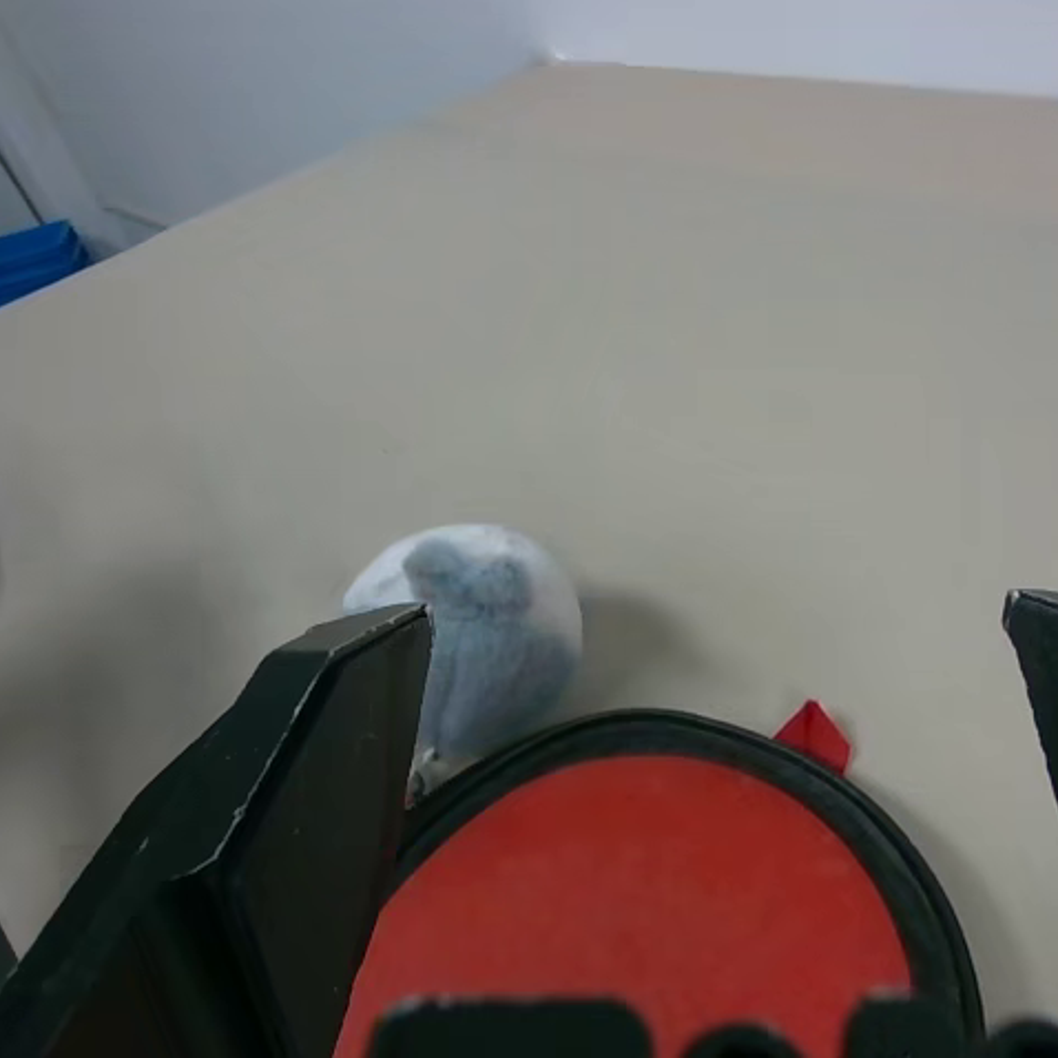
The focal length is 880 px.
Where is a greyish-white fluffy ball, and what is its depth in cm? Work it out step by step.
Location: (505, 616)
Edge pixels: (430, 530), (515, 736)
Size in pixels = sqrt((515 - 430)**2 + (736 - 530)**2) = 223 px
Actual size ~ 6.8 cm
Distance = focal length * actual size / size in pixels = 880 * 6.8 / 223 = 26.8 cm
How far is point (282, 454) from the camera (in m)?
0.42
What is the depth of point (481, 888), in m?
0.23
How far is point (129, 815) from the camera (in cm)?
6.2
